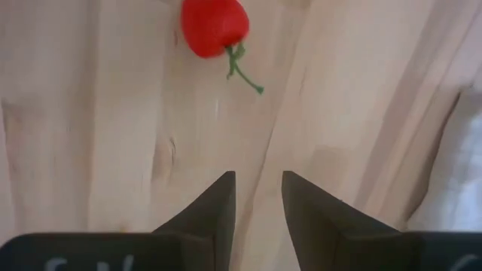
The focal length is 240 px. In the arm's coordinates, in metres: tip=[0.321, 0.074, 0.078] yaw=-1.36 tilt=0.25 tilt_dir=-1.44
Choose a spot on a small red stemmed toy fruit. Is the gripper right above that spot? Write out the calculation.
Small red stemmed toy fruit: pixel (215, 25)
Where the gripper would land: (224, 119)
Offset right in the picture ≈ -0.010 m
Offset up in the picture ≈ 0.065 m
Picture right, in the arm's axes = (cos(yaw), sin(yaw)) = (cos(-1.36), sin(-1.36)) = (0.209, -0.978)
Picture up, in the arm's axes = (-sin(yaw), cos(yaw)) = (0.978, 0.209)
Move = offset right * picture right + offset up * picture up = -0.010 * (0.209, -0.978) + 0.065 * (0.978, 0.209) = (0.061, 0.023) m
New position = tip + move = (0.321, 0.074) + (0.061, 0.023) = (0.382, 0.097) m
Distance to move = sqrt(0.061^2 + 0.023^2) = 0.065 m
Lined up (within 0.02 m)? 0.065 >= 0.02, so no
